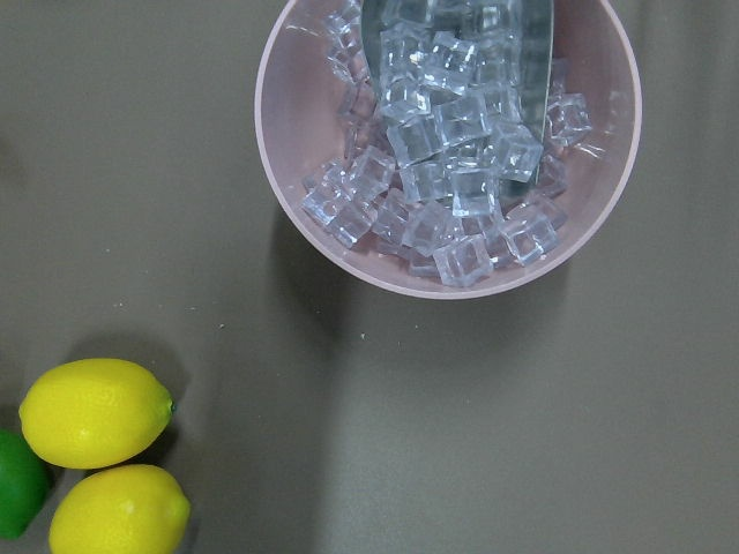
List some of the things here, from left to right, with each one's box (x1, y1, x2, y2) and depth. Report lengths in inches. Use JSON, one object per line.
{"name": "green lime", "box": [0, 429, 51, 539], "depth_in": 13.2}
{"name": "yellow lemon", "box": [20, 359, 173, 469], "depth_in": 12.3}
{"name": "yellow lemon", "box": [48, 464, 191, 554], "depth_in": 12.2}
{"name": "pink bowl", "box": [255, 0, 642, 299], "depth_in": 12.6}
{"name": "clear ice cube", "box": [345, 145, 396, 201], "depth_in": 12.3}
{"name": "metal scoop", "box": [361, 0, 553, 140], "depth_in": 10.9}
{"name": "clear ice cube", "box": [372, 188, 410, 248], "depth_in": 12.3}
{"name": "clear ice cube", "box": [380, 23, 432, 87], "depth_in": 11.4}
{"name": "clear ice cube", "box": [381, 77, 431, 122], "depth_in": 11.4}
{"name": "clear ice cube", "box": [387, 114, 442, 167], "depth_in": 11.4}
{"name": "clear ice cube", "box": [400, 159, 451, 203], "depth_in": 11.4}
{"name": "clear ice cube", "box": [403, 201, 451, 257], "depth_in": 11.8}
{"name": "clear ice cube", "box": [423, 31, 477, 93], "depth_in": 11.2}
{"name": "clear ice cube", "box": [432, 91, 491, 148], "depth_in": 11.2}
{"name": "clear ice cube", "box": [433, 234, 493, 287], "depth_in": 11.6}
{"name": "clear ice cube", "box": [450, 169, 499, 217], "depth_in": 11.2}
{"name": "clear ice cube", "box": [536, 154, 568, 197], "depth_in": 12.7}
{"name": "clear ice cube", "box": [545, 93, 592, 147], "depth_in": 12.3}

